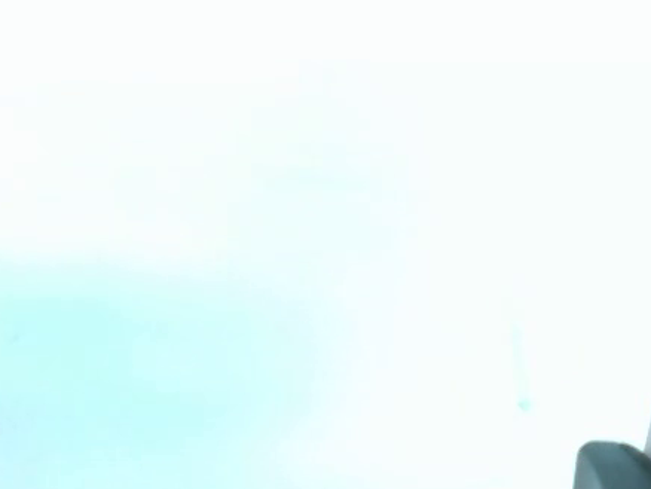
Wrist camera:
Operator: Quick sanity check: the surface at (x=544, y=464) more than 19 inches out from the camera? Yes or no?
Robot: no
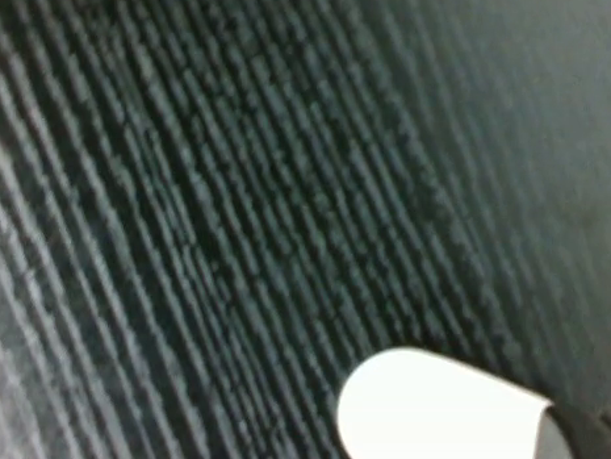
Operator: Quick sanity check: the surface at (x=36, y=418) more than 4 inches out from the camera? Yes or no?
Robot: yes
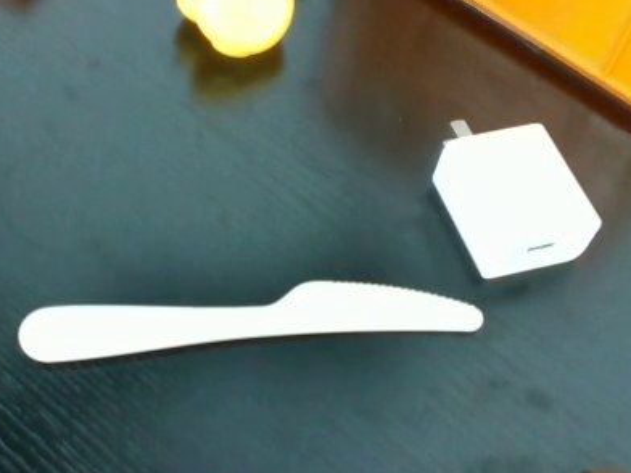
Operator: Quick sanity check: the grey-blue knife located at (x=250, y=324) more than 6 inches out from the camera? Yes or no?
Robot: yes
